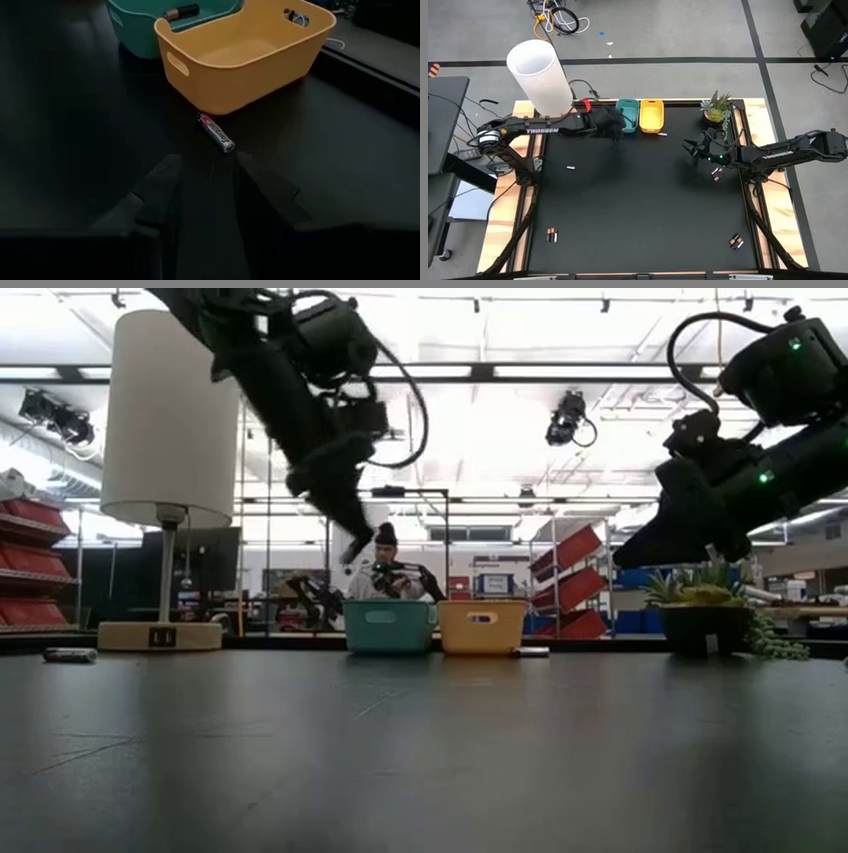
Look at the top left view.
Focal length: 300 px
I need the width of the yellow bin at (246, 43). Measure in millimeters. Digits only.

161

What's the range from the camera to the yellow bin at (246, 43) (millimeters)? Digits only.

351

